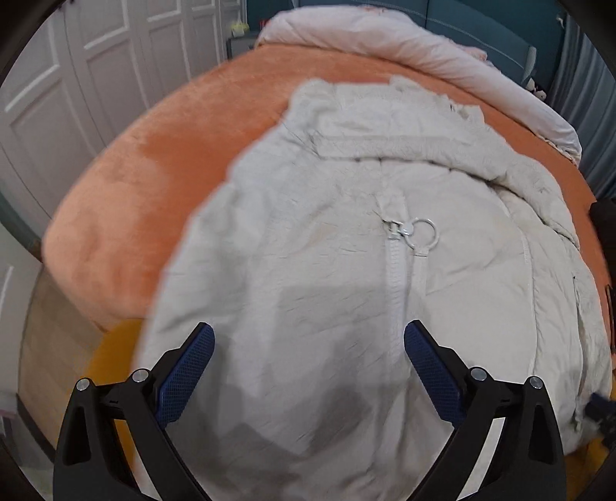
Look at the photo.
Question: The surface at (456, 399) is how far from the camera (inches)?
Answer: Roughly 2.3 inches from the viewpoint.

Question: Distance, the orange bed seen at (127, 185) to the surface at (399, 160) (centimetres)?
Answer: Estimated: 35.0 centimetres.

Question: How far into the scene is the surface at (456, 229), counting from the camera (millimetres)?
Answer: Roughly 180 millimetres.

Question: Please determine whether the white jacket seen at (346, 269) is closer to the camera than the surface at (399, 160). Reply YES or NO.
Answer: YES

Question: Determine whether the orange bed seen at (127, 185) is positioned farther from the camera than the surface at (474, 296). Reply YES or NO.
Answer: YES

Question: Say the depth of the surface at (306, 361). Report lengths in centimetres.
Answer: Looks like 13.1 centimetres.

